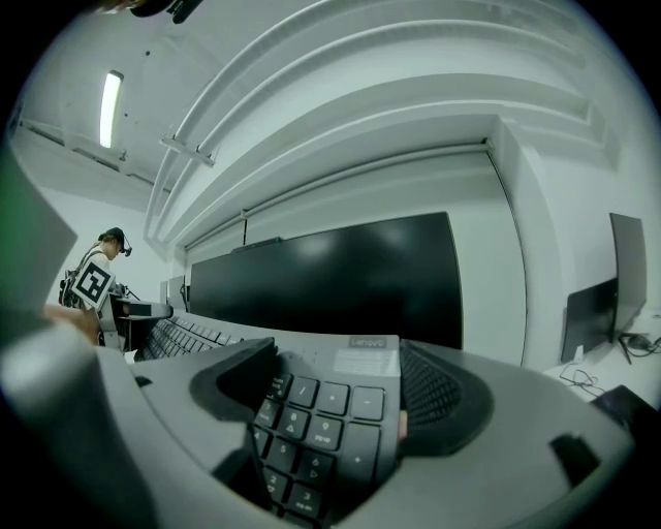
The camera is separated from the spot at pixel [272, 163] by 86.5 cm.
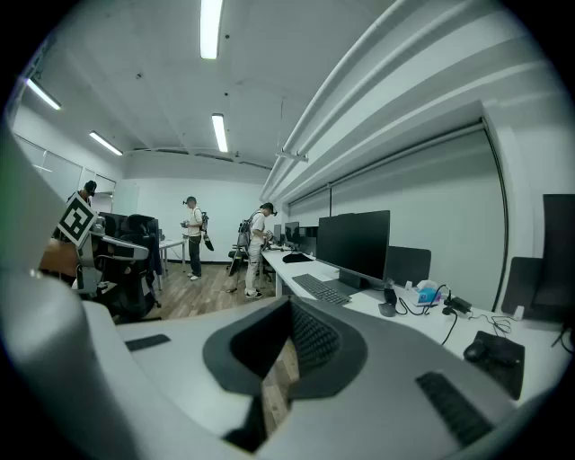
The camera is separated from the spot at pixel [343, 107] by 78.6 cm.
